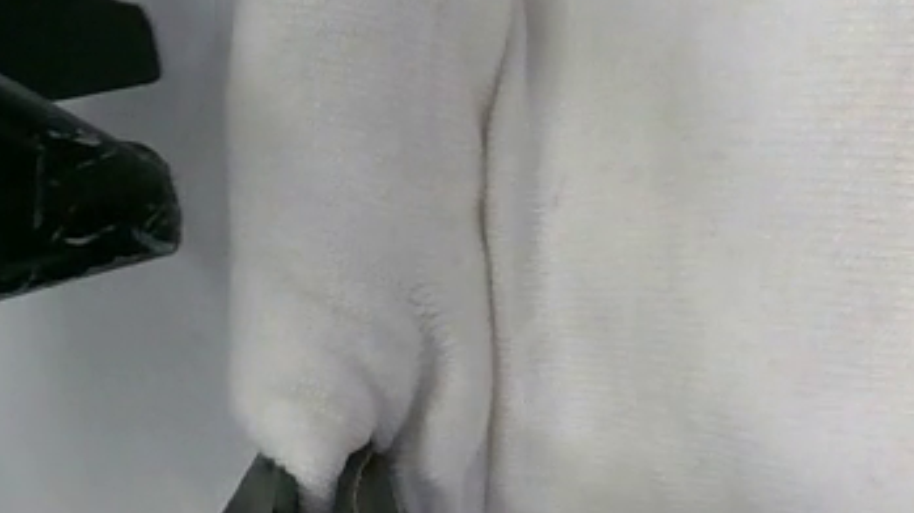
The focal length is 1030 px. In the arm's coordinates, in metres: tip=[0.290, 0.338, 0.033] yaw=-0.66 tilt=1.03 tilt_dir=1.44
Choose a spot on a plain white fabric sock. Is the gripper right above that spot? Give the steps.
Plain white fabric sock: at (826, 142)
Going straight down, the gripper lands at: (391, 460)
Error right in the image ~ 0.065 m
Error up in the image ~ 0.042 m
Image right, in the arm's axes = (cos(yaw), sin(yaw)) = (cos(-0.66), sin(-0.66)) = (0.790, -0.613)
Image up, in the arm's axes = (-sin(yaw), cos(yaw)) = (0.613, 0.790)
Move = error right * image right + error up * image up = 0.065 * (0.790, -0.613) + 0.042 * (0.613, 0.790) = (0.077, -0.007) m
New position = tip + move = (0.290, 0.338) + (0.077, -0.007) = (0.367, 0.331) m
Length of the move = sqrt(0.077**2 + (-0.007)**2) = 0.077 m
Lined up (within 0.02 m)? 0.077 >= 0.02, so no
